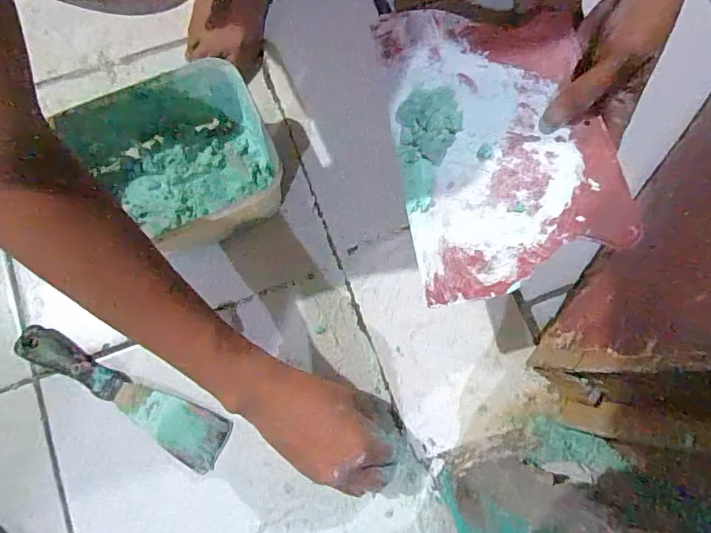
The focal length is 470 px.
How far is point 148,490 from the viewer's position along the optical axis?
39.7 centimetres

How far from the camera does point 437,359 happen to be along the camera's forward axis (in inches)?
15.94

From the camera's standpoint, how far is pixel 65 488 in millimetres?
394

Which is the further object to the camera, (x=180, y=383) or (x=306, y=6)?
(x=306, y=6)

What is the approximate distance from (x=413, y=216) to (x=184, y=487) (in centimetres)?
30.4

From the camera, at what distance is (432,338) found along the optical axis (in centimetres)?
40.8

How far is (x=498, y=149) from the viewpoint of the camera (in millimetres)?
319

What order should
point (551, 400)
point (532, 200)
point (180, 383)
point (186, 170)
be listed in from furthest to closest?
point (186, 170)
point (180, 383)
point (551, 400)
point (532, 200)

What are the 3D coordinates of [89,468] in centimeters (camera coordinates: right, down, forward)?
(-22.8, 17.4, 39.7)

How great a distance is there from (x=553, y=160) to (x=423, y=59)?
114 mm

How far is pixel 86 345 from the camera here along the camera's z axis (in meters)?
0.417

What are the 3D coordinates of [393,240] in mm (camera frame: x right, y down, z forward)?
(35, -24, 429)

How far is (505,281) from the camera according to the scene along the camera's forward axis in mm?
295

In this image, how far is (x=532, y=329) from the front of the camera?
1.265 ft

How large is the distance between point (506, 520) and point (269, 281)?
11.14 inches

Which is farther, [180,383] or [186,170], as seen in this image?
[186,170]

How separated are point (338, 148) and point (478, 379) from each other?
25.1 centimetres

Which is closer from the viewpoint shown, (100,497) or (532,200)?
(532,200)

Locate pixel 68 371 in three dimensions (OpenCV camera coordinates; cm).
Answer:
(-25.3, 9.2, 40.6)

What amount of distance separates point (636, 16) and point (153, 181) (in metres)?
0.416

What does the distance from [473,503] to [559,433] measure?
0.298ft

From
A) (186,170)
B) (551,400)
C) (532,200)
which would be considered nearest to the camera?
(532,200)

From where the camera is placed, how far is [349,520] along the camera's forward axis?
0.397m
